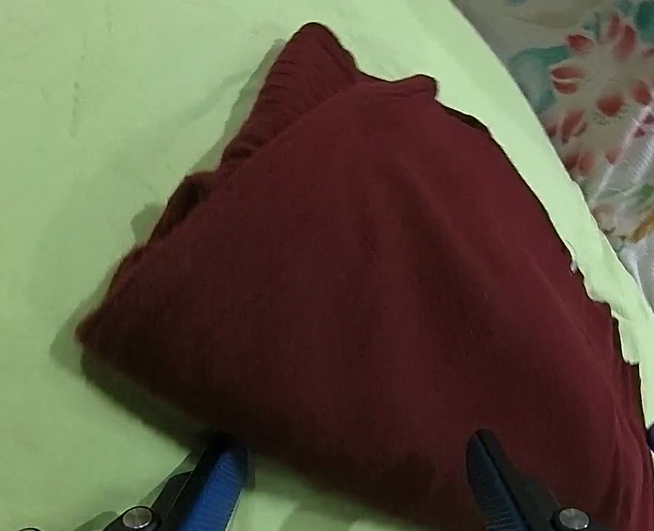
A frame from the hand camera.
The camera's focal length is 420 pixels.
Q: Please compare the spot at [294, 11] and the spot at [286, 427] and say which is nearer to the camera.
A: The spot at [286, 427]
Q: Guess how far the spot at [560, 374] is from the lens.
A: 0.161 m
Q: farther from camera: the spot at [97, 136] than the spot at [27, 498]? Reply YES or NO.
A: YES
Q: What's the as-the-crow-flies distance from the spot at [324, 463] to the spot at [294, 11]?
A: 0.256 m
